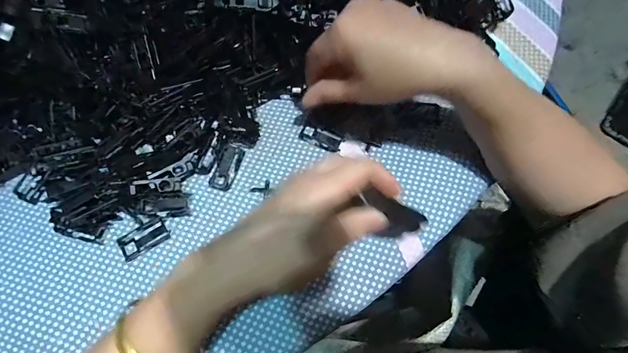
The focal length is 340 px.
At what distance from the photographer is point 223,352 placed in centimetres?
25.4

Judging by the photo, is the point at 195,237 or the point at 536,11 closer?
the point at 195,237

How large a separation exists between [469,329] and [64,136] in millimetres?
504

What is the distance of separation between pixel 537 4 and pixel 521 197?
0.234 metres

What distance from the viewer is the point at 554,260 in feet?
0.933

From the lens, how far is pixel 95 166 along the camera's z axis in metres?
0.283

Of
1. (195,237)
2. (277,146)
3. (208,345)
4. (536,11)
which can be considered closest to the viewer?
(208,345)

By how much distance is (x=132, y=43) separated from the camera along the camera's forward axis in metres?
0.281

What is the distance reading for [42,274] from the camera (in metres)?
0.271

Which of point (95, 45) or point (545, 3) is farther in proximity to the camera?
point (545, 3)

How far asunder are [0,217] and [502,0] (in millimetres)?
499

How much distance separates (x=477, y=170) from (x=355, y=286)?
14.6 cm

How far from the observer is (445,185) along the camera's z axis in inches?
11.65

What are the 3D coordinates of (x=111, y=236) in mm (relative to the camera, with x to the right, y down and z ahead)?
(-167, 49, 282)

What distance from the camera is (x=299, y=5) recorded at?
28.9 centimetres

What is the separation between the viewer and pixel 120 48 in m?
0.281

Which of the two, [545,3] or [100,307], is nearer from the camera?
[100,307]

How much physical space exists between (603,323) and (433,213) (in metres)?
0.129

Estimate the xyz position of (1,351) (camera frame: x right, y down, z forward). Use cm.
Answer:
(-23.0, 12.8, 25.3)

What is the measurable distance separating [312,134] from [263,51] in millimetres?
86

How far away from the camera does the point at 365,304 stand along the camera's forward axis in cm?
26.7

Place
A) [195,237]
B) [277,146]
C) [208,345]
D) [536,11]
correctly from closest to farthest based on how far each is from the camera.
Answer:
[208,345], [195,237], [277,146], [536,11]

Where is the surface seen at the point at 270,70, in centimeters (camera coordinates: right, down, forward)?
(-4.0, -9.7, 30.9)
